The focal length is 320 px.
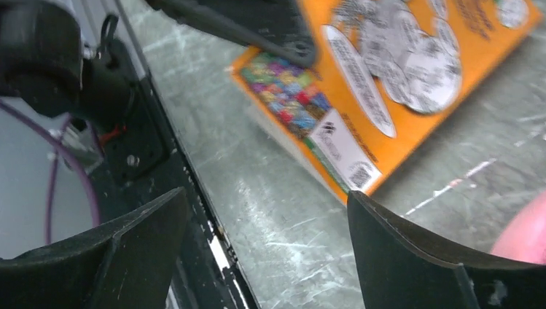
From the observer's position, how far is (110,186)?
35.9 cm

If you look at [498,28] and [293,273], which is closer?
[498,28]

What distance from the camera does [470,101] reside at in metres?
0.245

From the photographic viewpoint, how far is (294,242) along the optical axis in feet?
0.882

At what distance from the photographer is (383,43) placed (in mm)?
194

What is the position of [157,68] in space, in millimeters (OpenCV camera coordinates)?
(-140, -105, 387)

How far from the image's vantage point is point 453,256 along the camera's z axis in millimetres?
70

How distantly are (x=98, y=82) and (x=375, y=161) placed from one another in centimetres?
28.4

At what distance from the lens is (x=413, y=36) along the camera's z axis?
0.198 metres

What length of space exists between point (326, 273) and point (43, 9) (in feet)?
1.041

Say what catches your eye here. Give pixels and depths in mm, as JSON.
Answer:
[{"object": "orange book", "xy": [401, 63], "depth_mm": 198}]

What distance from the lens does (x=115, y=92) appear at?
345mm

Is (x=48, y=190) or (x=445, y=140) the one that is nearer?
(x=445, y=140)

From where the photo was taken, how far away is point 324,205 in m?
0.267

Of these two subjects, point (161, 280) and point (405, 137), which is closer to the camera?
point (161, 280)

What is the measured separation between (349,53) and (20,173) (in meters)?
0.466

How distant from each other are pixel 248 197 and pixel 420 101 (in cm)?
16.8

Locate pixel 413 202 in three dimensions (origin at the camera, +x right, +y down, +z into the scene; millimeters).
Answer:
(109, 38, 242)
